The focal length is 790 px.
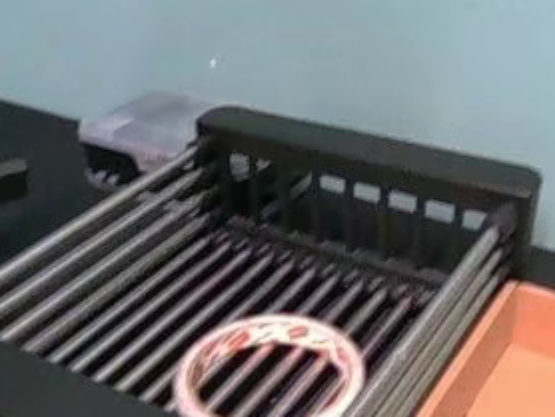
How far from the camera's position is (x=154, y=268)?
492 mm

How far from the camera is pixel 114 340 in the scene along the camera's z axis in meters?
0.439

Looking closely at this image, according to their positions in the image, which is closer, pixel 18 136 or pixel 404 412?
pixel 404 412

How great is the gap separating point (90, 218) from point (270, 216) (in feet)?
0.429

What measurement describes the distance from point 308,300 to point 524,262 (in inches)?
4.96

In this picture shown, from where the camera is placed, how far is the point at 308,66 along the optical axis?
577 millimetres

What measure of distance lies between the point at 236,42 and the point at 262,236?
0.170 m

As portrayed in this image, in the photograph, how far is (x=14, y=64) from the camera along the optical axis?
78.6cm

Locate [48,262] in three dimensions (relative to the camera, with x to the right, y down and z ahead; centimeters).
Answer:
(-11.8, 2.9, 41.8)

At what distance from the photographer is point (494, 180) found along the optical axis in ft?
1.347

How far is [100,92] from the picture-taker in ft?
2.382

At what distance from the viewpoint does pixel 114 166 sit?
600 millimetres

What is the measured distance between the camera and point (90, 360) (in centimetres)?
42.5

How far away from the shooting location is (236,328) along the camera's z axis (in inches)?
16.39

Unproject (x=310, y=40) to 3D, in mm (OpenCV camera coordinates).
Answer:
(24, -115, 567)

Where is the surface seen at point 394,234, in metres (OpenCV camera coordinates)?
(0.070, 0.016, 0.470)

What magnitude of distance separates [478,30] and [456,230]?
13.4cm

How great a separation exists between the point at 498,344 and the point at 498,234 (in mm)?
60

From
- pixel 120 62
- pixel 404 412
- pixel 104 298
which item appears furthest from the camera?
pixel 120 62

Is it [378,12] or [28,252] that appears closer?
[28,252]

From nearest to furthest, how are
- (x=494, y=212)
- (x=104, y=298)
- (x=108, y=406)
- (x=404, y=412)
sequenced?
(x=108, y=406)
(x=404, y=412)
(x=494, y=212)
(x=104, y=298)

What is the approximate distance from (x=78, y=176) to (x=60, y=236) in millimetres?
249

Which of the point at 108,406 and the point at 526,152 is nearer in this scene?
the point at 108,406
